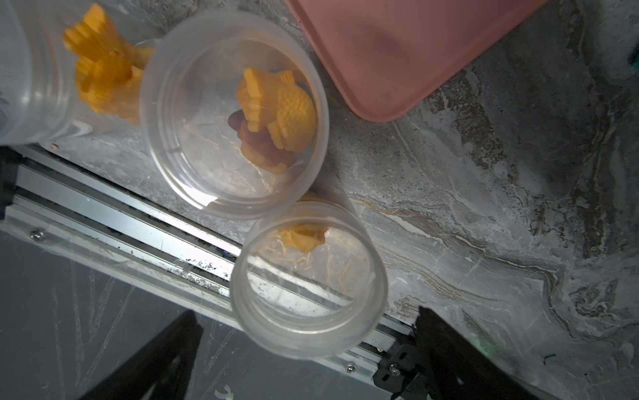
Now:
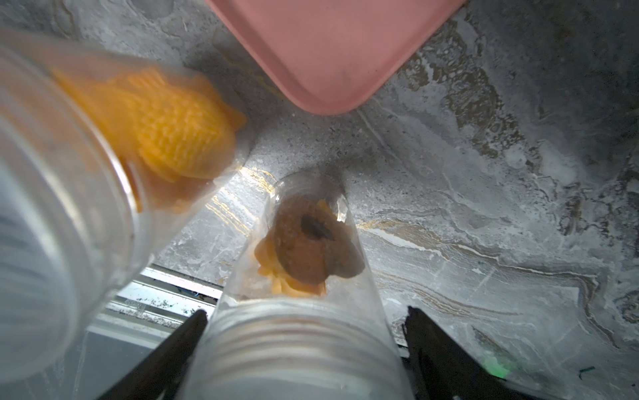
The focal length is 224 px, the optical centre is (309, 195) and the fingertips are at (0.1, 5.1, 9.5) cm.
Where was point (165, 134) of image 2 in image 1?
[290, 114]
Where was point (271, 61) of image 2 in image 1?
[339, 79]
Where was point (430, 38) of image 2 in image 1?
[449, 79]
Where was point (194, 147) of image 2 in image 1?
[300, 126]
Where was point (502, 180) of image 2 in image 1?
[490, 186]
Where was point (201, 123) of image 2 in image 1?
[306, 111]
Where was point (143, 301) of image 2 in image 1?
[191, 262]
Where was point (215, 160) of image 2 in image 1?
[304, 139]
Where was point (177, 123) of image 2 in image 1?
[297, 108]
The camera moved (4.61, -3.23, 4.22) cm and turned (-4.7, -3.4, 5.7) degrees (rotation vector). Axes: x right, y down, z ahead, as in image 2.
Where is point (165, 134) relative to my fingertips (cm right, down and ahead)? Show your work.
Match in image 1: (290, 114)
Lens distortion: small
Corrected for the turn = (290, 114) rotated by (4.7, 3.4, -5.7) degrees = (294, 95)
Parallax in x = 294 - 165 = 129 px
Pixels from centre = 294 - 309 = -15 px
Depth = (focal length * move right - pixels from centre * move ahead) / parallax = (224 * 4.61 - (-15) * 4.22) / 129 = (1032.64 - (-63.3)) / 129 = 1095.94 / 129 = 8.5 cm
Right of the camera ~ -5.4 cm
Down from the camera ~ -2.1 cm
Offset = (right, down, depth) - fingertips = (-5.4, -2.1, 8.5) - (0.1, 5.1, 9.5) = (-5.5, -7.2, -1.0) cm
Is that point where the fingertips would close? no
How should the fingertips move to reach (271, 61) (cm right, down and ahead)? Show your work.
Match in image 1: (339, 79)
Lens distortion: small
Corrected for the turn = (339, 79) rotated by (4.7, 3.4, -5.7) degrees = (341, 50)
Parallax in x = 341 - 271 = 70 px
Pixels from centre = 341 - 309 = 32 px
Depth = (focal length * move right - pixels from centre * move ahead) / parallax = (224 * 4.61 - 32 * 4.22) / 70 = (1032.64 - 135.04) / 70 = 897.6 / 70 = 12.8 cm
Right of the camera ~ -2.2 cm
Down from the camera ~ -7.2 cm
Offset = (right, down, depth) - fingertips = (-2.2, -7.2, 12.8) - (0.1, 5.1, 9.5) = (-2.3, -12.3, 3.3) cm
Is that point where the fingertips would close? no
